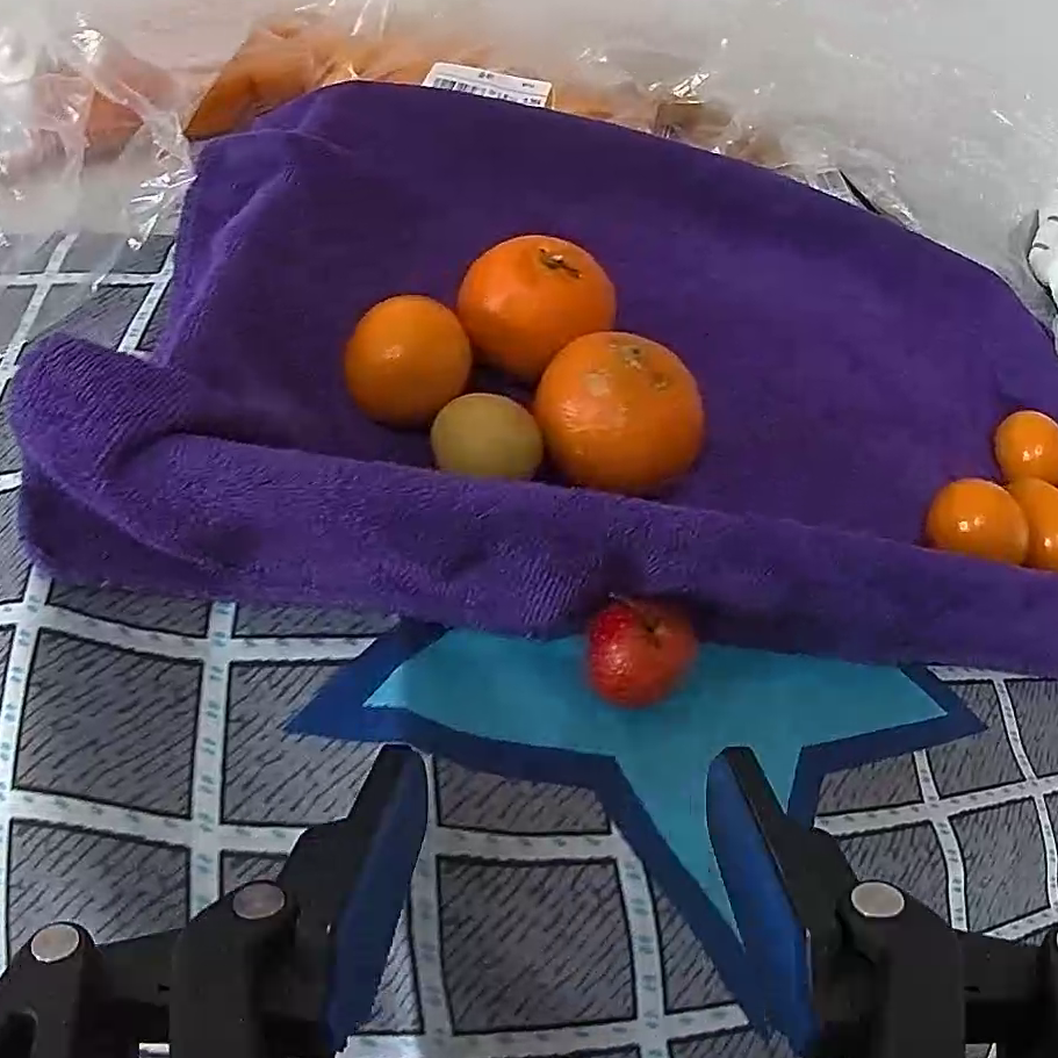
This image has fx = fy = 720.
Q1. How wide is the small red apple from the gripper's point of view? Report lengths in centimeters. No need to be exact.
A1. 2 centimeters

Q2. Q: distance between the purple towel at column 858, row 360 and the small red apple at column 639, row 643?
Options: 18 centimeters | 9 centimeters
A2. 18 centimeters

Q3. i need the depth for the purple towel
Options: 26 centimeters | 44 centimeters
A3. 26 centimeters

